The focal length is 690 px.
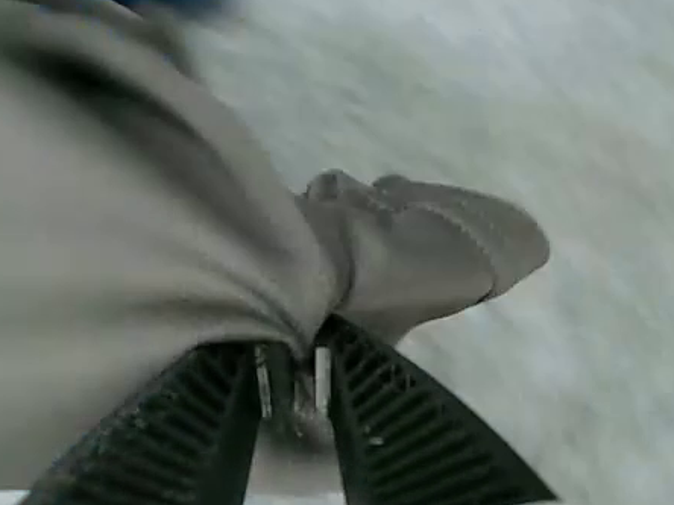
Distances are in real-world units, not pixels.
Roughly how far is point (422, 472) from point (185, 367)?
0.041 meters

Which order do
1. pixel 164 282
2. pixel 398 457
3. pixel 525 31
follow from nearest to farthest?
1. pixel 398 457
2. pixel 164 282
3. pixel 525 31

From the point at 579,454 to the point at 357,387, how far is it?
209 mm

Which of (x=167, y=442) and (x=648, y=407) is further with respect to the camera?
(x=648, y=407)

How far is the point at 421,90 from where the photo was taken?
10.19 inches

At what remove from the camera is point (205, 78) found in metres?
0.250

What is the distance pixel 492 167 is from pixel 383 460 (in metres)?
0.190

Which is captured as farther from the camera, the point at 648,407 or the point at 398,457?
the point at 648,407

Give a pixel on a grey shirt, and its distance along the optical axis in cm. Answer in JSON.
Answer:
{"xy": [72, 254], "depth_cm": 12.8}

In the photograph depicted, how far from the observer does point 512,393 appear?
277 mm

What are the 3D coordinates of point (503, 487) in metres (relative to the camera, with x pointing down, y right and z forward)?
(0.029, 0.020, 0.087)

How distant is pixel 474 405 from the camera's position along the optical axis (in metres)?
0.276

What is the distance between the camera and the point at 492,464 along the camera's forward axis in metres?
0.090

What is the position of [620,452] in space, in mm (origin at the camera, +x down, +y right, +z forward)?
(80, 113, 285)

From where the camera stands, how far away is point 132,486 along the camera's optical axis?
87 mm

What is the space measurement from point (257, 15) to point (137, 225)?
0.480 ft

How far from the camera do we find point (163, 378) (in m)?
0.107

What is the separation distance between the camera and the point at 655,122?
0.269 meters
